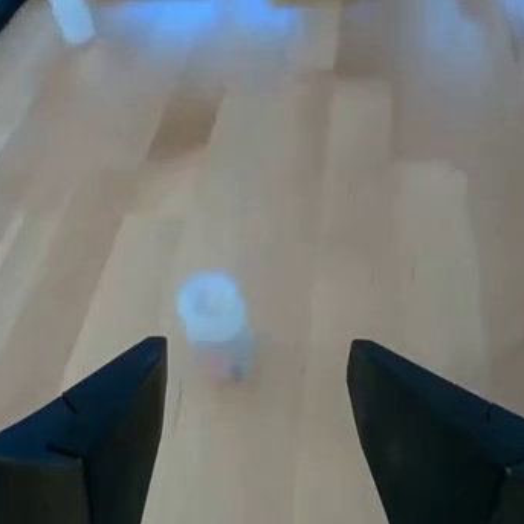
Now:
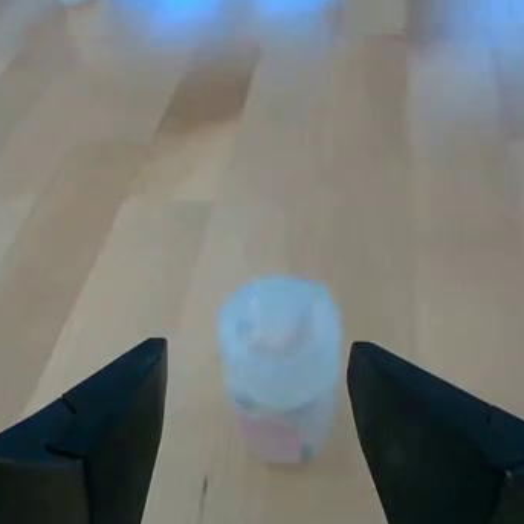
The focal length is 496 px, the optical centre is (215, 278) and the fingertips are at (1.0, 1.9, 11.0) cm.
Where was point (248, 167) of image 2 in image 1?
[211, 186]
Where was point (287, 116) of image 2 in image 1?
[242, 144]
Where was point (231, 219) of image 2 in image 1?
[199, 228]
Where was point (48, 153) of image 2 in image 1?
[67, 180]
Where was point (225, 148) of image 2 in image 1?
[196, 171]
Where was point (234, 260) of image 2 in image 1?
[199, 260]
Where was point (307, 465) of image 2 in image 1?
[242, 384]
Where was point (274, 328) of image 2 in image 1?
[212, 297]
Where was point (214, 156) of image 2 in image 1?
[188, 178]
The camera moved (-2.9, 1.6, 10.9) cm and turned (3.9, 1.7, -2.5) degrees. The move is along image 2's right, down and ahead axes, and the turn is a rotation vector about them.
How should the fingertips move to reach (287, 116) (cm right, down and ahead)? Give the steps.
Same point in image 1: (242, 144)
Lens distortion: small
Corrected for the turn = (242, 144) rotated by (-3.9, -1.7, 2.5) degrees = (232, 181)
Parallax in y = 181 - 116 = 65 px
Pixels from centre = 181 - 278 = -97 px
Depth = (focal length * move down - pixels from centre * move ahead) / parallax = (496 * 1.6 - (-97) * 10.9) / 65 = (793.6 - (-1057.3)) / 65 = 1850.9 / 65 = 28.5 cm
Right of the camera = (x - centre x) * depth / focal length = (287 - 215) * 28.5 / 496 = 4.1 cm
Down from the camera = (y - centre y) * depth / focal length = (116 - 278) * 28.5 / 496 = -9.3 cm
From the fingertips = (right, down, depth) - fingertips = (4.1, -9.3, 28.5) - (1.0, 1.9, 11.0) = (3.1, -11.2, 17.5) cm
Between the fingers? no
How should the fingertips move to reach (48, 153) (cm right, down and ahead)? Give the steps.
Same point in image 1: (67, 180)
Lens distortion: small
Corrected for the turn = (67, 180) rotated by (-3.9, -1.7, 2.5) degrees = (56, 207)
Parallax in y = 207 - 153 = 54 px
Pixels from centre = 207 - 278 = -71 px
Depth = (focal length * move down - pixels from centre * move ahead) / parallax = (496 * 1.6 - (-71) * 10.9) / 54 = (793.6 - (-773.9)) / 54 = 1567.5 / 54 = 29.0 cm
Right of the camera = (x - centre x) * depth / focal length = (48 - 215) * 29.0 / 496 = -9.8 cm
Down from the camera = (y - centre y) * depth / focal length = (153 - 278) * 29.0 / 496 = -7.3 cm
From the fingertips = (right, down, depth) - fingertips = (-9.8, -7.3, 29.0) - (1.0, 1.9, 11.0) = (-10.8, -9.2, 18.0) cm
Between the fingers? no
